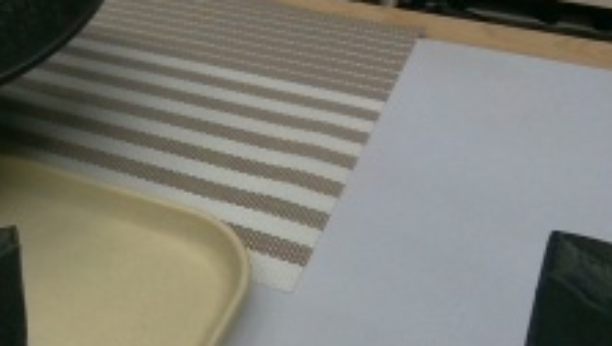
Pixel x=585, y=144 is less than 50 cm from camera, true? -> yep
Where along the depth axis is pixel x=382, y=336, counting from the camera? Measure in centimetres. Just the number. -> 19.9
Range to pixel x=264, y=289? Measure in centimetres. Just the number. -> 21.1
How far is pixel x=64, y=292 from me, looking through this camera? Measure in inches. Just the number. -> 7.7
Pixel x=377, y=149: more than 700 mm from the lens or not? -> nope
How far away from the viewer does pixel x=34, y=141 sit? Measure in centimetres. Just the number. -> 27.1
